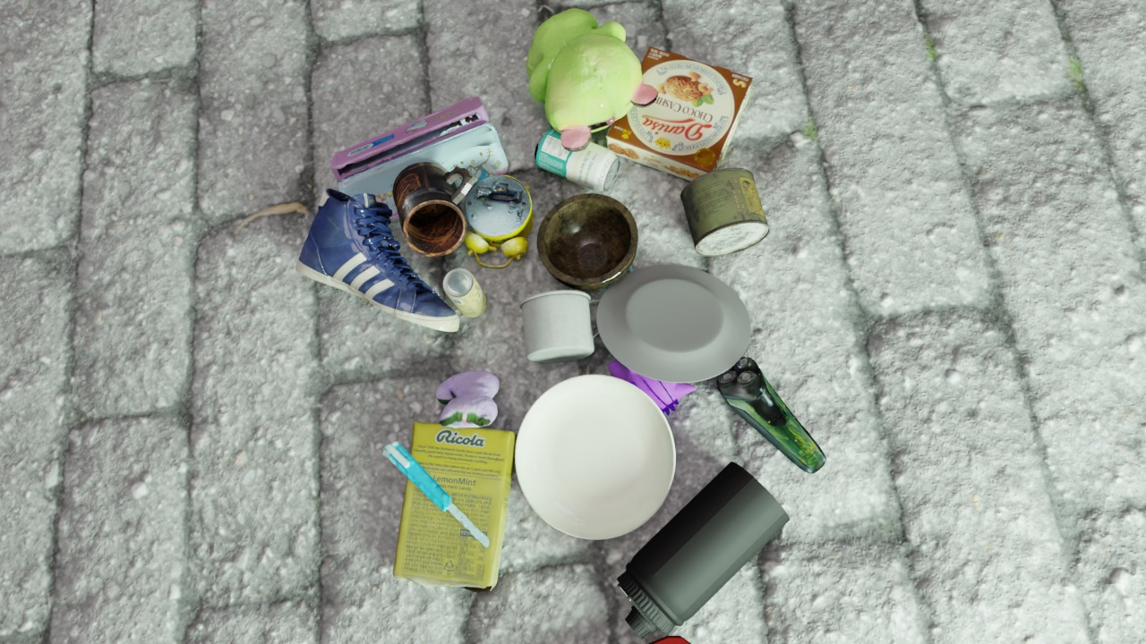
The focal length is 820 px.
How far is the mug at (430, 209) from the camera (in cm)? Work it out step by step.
Edges: (431, 162), (431, 257)
True size ≈ 11.4 cm
Size in pixels = 257 - 162 = 95 px
Distance from the camera = focal length · true size / size in pixels = 820 · 11.4 / 95 = 98.4 cm
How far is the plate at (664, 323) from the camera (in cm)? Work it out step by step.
Edges: (596, 321), (751, 321)
True size ≈ 17.9 cm
Size in pixels = 751 - 596 = 155 px
Distance from the camera = focal length · true size / size in pixels = 820 · 17.9 / 155 = 94.7 cm
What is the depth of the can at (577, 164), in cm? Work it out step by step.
Edges: (538, 143), (617, 176)
True size ≈ 10.8 cm
Size in pixels = √((617 - 538)² + (176 - 143)²) = 86 px
Distance from the camera = focal length · true size / size in pixels = 820 · 10.8 / 86 = 103.0 cm
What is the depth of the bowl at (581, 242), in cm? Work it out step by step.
Edges: (536, 242), (638, 242)
True size ≈ 12.3 cm
Size in pixels = 638 - 536 = 102 px
Distance from the camera = focal length · true size / size in pixels = 820 · 12.3 / 102 = 98.9 cm
